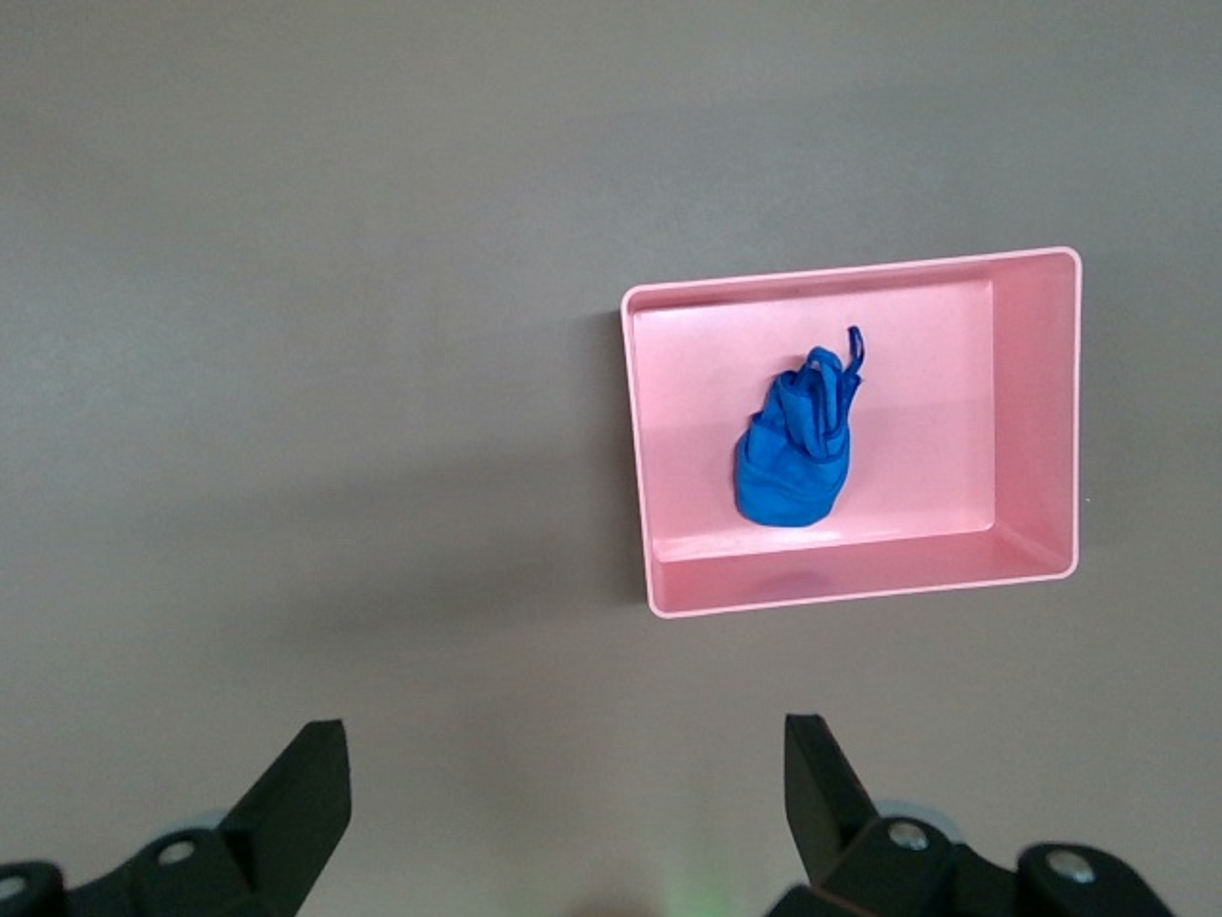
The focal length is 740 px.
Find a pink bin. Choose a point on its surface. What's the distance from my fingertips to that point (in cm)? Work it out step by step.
Where the fingertips would meet: pixel (566, 730), depth ≈ 16.4 cm
Pink bin: pixel (961, 491), depth ≈ 63.5 cm
Ahead = object depth - fingertip depth = 63.5 - 16.4 = 47.1 cm
Right of the fingertips ≈ 30.9 cm
Down from the fingertips ≈ -3.3 cm
Straight-line distance = sqrt(ahead^2 + right^2 + down^2) = sqrt(47.1^2 + 30.9^2 + (-3.3)^2) = 56.4 cm
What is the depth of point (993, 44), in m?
0.574
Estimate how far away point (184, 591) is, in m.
0.642
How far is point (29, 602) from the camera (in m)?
0.642
